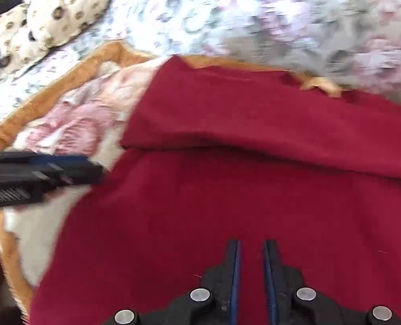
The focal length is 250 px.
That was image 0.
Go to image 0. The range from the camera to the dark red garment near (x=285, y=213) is 164 millimeters.
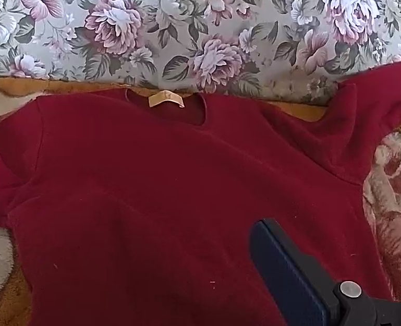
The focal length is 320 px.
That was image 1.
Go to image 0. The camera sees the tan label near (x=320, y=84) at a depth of 272 millimeters.
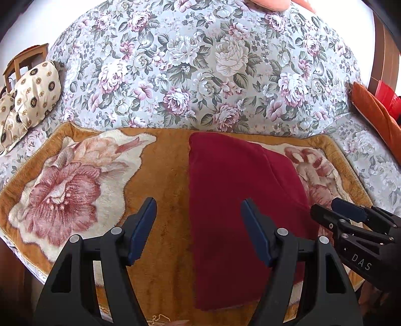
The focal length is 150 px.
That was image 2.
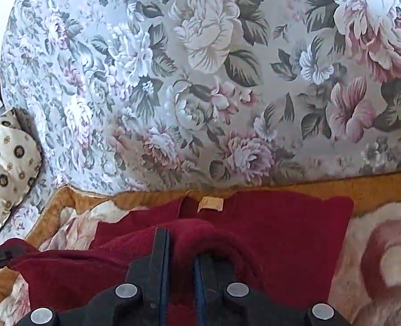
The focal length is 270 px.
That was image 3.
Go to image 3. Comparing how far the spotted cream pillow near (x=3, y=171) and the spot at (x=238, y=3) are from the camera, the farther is the spotted cream pillow near (x=3, y=171).
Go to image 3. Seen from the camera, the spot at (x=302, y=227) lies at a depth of 257 millimeters.
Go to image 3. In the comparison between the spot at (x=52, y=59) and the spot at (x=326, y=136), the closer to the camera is the spot at (x=326, y=136).
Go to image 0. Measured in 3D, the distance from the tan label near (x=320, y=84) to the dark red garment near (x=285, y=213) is 196 millimeters.
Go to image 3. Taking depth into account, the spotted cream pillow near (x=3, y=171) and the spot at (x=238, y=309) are 792 millimeters apart.
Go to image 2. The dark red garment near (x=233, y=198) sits 187 millimeters from the camera.
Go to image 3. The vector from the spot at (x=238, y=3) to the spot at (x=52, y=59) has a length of 449 millimeters.
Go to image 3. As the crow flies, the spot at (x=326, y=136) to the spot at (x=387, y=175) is 92 millimeters.
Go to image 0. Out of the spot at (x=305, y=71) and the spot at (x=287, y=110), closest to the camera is the spot at (x=287, y=110).
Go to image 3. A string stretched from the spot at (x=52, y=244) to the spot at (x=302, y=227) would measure 584 millimeters.
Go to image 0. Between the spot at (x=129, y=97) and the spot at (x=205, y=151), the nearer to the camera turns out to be the spot at (x=205, y=151).
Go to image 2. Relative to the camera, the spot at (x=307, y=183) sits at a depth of 289 millimeters.
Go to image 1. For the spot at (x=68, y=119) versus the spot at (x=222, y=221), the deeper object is the spot at (x=68, y=119).
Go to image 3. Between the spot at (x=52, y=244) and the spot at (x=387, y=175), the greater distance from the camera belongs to the spot at (x=52, y=244).
